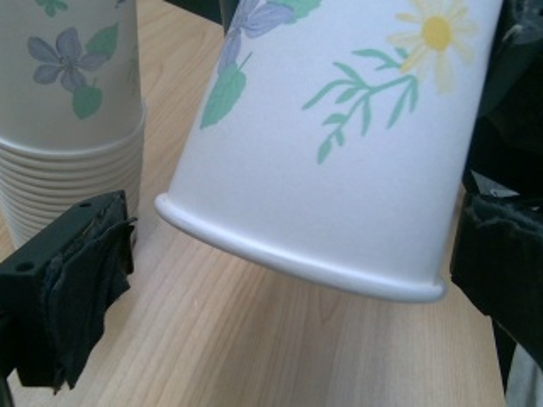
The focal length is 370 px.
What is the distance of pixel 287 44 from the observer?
7.6 centimetres

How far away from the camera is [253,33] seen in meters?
0.080

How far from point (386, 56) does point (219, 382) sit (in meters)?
0.179

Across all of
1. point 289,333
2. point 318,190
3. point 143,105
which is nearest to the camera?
point 318,190

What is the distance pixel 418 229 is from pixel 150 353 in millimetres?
165

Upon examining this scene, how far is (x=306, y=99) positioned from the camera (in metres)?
0.075

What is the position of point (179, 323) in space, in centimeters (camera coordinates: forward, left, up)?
(20.7, 5.3, -6.8)

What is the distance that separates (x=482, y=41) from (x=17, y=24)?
0.129m

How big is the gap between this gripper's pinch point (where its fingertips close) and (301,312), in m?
0.140

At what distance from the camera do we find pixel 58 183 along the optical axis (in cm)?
15.3

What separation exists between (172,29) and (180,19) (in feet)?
0.125

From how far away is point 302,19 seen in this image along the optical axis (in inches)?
2.98

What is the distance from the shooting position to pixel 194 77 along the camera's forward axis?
0.381m

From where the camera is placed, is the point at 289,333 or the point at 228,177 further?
the point at 289,333

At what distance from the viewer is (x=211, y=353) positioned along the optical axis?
202mm

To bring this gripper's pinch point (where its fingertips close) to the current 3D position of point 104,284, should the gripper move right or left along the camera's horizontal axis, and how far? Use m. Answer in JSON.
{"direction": "left", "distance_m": 0.041}

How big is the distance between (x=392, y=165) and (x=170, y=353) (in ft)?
0.554

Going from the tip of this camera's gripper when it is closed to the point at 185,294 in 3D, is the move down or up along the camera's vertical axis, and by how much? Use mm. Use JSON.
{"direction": "down", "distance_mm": 49}

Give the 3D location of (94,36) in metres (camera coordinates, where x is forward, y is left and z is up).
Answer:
(0.120, 0.060, 0.056)

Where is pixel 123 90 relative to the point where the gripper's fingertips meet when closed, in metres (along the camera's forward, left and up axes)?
(0.029, 0.064, 0.051)

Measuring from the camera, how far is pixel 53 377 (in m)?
0.064

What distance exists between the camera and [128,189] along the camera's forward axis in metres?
0.183

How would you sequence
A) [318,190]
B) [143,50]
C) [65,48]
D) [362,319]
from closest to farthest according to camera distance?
[318,190] < [65,48] < [362,319] < [143,50]

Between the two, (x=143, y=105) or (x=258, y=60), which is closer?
(x=258, y=60)

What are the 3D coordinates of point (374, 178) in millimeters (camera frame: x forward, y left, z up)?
(74, -20, 5)

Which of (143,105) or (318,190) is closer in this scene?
(318,190)
